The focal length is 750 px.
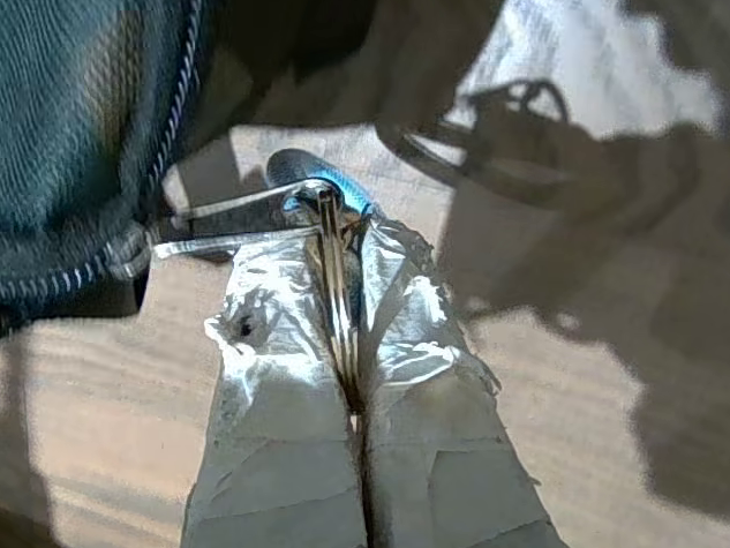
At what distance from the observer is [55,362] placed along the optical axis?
32.6 cm

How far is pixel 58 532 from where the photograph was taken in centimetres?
37.4

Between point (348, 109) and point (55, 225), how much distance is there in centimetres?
16.0

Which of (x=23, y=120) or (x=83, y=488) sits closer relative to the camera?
(x=23, y=120)

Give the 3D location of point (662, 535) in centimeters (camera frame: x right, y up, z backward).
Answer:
(11.2, -10.0, -29.7)

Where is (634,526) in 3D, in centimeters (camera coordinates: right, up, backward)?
(10.2, -9.7, -29.8)

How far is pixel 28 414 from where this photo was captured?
13.56 inches

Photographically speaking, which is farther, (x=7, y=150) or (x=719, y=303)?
(x=719, y=303)

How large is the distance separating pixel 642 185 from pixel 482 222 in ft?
0.166

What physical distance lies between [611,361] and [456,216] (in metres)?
0.075

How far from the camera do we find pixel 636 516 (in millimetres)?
296

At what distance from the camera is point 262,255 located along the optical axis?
10.1 cm

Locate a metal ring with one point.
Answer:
(333, 268)

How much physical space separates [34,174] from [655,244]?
206mm

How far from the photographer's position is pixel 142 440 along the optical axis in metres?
0.335

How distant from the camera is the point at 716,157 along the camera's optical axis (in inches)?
9.45

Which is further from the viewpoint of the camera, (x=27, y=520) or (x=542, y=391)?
(x=27, y=520)

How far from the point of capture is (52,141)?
101 mm
